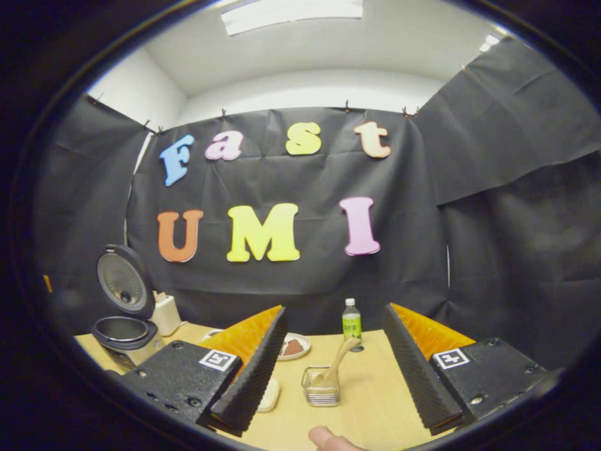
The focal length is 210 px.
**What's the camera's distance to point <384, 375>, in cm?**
35.4 centimetres

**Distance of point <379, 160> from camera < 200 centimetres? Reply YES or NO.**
YES

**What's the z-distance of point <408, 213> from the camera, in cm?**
88.4 centimetres

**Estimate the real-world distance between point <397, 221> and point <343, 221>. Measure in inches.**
10.7 inches

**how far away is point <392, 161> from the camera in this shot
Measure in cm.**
94.3 centimetres

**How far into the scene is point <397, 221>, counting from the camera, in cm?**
88.8 centimetres

